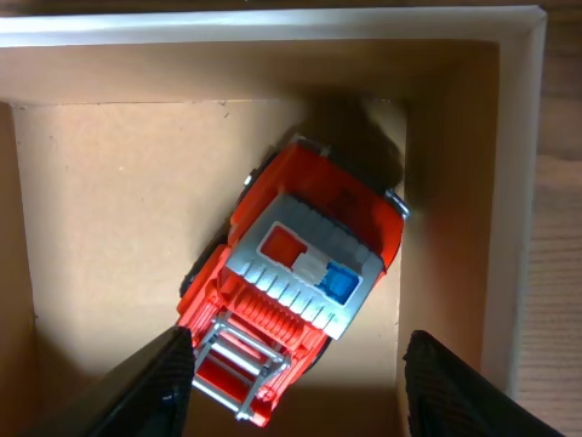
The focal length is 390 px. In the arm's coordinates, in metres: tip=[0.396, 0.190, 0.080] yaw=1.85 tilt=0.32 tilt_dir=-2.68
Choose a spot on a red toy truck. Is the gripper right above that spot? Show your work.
Red toy truck: pixel (280, 279)
Where the gripper would land: (298, 327)
Offset right in the picture: about -0.005 m
Offset up in the picture: about 0.016 m
Picture right, in the arm's axes = (cos(yaw), sin(yaw)) = (cos(1.85), sin(1.85)) = (-0.276, 0.961)
Picture up, in the arm's axes = (-sin(yaw), cos(yaw)) = (-0.961, -0.276)
Move = offset right * picture right + offset up * picture up = -0.005 * (-0.276, 0.961) + 0.016 * (-0.961, -0.276) = (-0.014, -0.009) m
Goal = tip + move = (0.396, 0.190) + (-0.014, -0.009) = (0.382, 0.181) m
Distance to move = sqrt((-0.014)^2 + (-0.009)^2) = 0.017 m
Lined up (within 0.02 m)? 0.017 < 0.02, so yes
